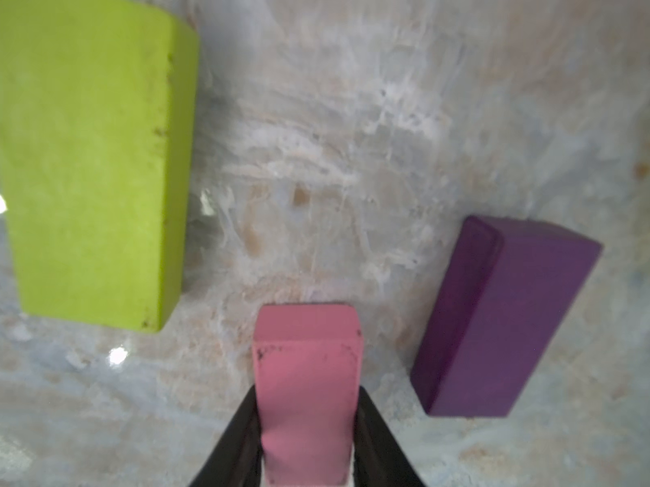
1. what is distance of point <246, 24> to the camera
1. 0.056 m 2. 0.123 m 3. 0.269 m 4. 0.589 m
1. 0.056 m
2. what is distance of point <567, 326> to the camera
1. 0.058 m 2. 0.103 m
2. 0.103 m
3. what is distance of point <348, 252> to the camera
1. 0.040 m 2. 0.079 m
2. 0.079 m
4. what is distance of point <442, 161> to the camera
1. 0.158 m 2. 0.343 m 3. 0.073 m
3. 0.073 m
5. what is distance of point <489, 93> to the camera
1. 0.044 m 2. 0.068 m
2. 0.068 m
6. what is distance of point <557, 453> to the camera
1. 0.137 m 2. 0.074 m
1. 0.137 m
